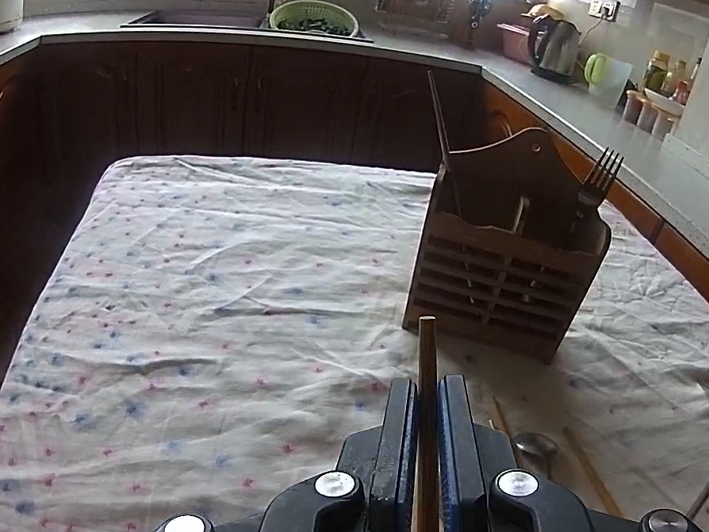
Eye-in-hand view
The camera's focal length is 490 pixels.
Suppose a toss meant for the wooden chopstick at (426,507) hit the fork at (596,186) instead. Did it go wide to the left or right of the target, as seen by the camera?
Right.

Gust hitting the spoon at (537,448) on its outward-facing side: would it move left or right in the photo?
Left.

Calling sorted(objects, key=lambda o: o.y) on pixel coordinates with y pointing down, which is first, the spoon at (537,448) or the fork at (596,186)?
The fork.

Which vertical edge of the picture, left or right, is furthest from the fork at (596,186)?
Left.

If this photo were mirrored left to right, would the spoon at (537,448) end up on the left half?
Yes.

